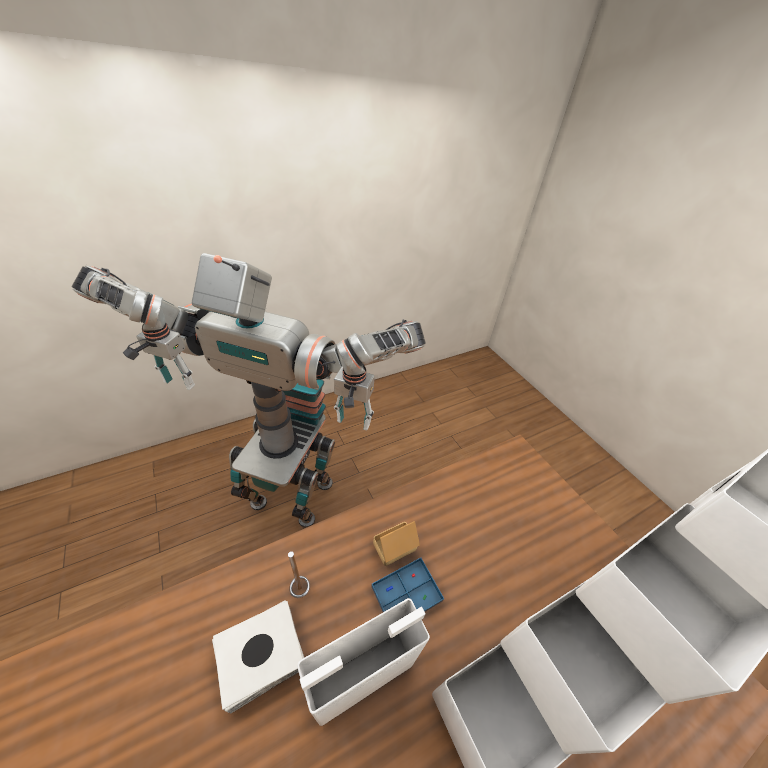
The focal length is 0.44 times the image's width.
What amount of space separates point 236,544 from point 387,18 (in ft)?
8.828

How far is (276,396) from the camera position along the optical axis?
5.226ft

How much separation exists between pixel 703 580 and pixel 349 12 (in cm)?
233.9

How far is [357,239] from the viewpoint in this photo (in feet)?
7.206

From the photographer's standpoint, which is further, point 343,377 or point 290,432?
point 290,432

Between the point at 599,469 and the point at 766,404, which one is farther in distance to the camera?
the point at 599,469

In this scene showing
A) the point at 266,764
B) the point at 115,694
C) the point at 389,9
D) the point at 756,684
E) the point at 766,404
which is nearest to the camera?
the point at 266,764

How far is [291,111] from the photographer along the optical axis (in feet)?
5.383

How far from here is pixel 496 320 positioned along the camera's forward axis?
337.0cm

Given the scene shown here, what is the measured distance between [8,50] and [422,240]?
1.943 m

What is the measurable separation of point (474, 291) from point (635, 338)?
46.99 inches

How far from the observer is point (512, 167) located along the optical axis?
2.382 metres

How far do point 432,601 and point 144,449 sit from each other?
2.185m

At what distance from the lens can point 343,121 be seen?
5.780ft

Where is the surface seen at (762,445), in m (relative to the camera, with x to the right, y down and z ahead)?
(1.967, 0.320, 1.873)

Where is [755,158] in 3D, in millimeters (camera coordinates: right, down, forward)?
(1666, -1011, 1617)

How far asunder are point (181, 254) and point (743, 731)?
2739 mm

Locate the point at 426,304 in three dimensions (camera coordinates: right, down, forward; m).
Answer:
(0.333, -0.622, 2.821)

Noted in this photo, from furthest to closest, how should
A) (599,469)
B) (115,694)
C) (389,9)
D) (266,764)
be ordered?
(599,469), (389,9), (115,694), (266,764)

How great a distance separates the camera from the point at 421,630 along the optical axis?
2.969 ft

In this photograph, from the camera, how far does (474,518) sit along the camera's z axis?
1456 mm

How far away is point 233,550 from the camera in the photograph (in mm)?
2010

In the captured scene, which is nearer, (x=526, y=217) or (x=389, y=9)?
(x=389, y=9)
